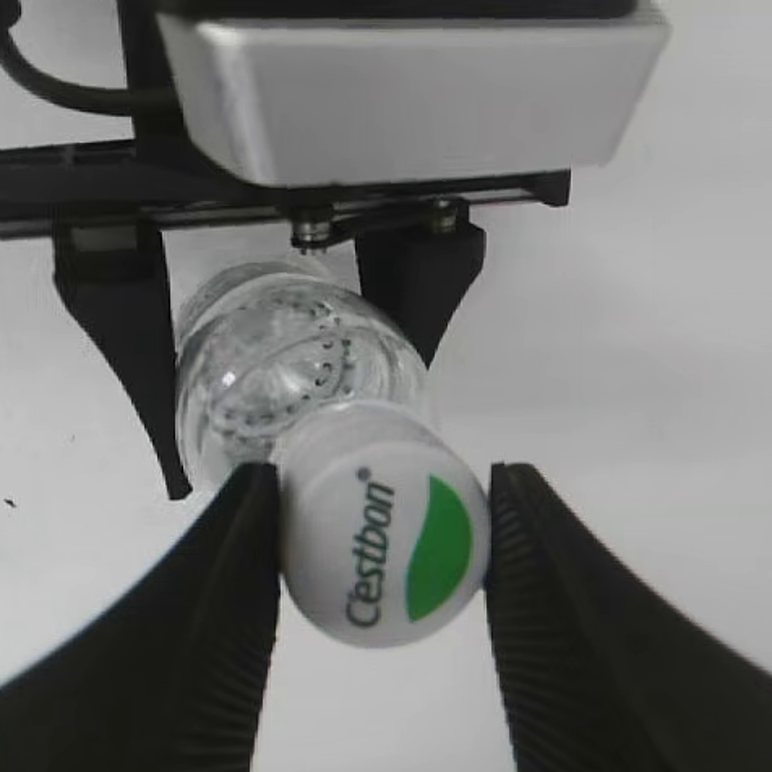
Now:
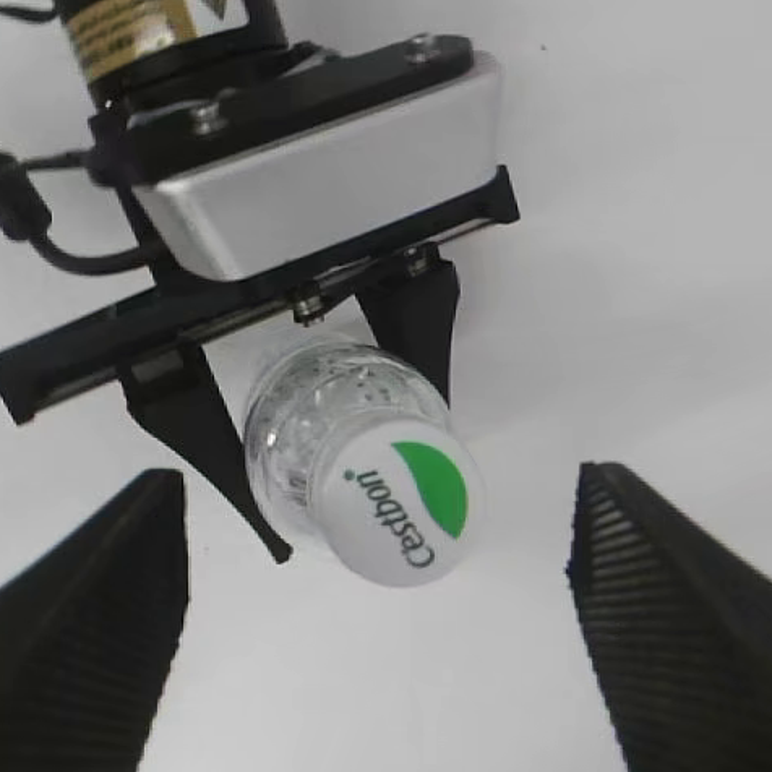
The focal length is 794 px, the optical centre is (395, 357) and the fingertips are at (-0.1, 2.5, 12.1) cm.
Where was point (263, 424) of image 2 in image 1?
[220, 352]
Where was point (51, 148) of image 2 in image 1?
out of view
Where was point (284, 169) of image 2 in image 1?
[374, 59]
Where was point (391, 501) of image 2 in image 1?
[381, 534]
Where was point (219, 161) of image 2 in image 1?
[295, 22]
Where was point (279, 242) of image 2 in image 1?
[336, 155]
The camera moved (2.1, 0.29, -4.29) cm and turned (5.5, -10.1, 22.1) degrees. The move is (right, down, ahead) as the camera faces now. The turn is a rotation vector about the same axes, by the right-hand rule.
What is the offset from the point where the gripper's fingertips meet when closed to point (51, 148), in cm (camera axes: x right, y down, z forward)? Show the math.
Match in image 1: out of view, so can't triangulate
Estimated depth ≈ 28.9 cm
Right of the camera = (x - centre x) * depth / focal length = (51 - 395) * 28.9 / 794 = -12.5 cm
Down from the camera = (y - centre y) * depth / focal length = (148 - 357) * 28.9 / 794 = -7.6 cm
Offset = (right, down, depth) - fingertips = (-12.5, -7.6, 28.9) - (-0.1, 2.5, 12.1) = (-12.4, -10.1, 16.8) cm
Between the fingers? no
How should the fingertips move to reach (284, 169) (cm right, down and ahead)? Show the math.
Match in image 1: (374, 59)
Lens distortion: small
With the camera's turn undone = (374, 59) rotated by (-5.5, 10.1, -22.1) degrees = (416, 144)
Shift in x = 416 - 284 = 132 px
Pixels from centre = 416 - 395 = 21 px
Depth = (focal length * move right - pixels from centre * move ahead) / shift = (794 * 2.1 - 21 * (-4.29)) / 132 = (1667.4 - (-90.09)) / 132 = 1757.49 / 132 = 13.3 cm
Right of the camera = (x - centre x) * depth / focal length = (284 - 395) * 13.3 / 794 = -1.9 cm
Down from the camera = (y - centre y) * depth / focal length = (169 - 357) * 13.3 / 794 = -3.1 cm
Offset = (right, down, depth) - fingertips = (-1.9, -3.1, 13.3) - (-0.1, 2.5, 12.1) = (-1.8, -5.6, 1.2) cm
Between the fingers? no
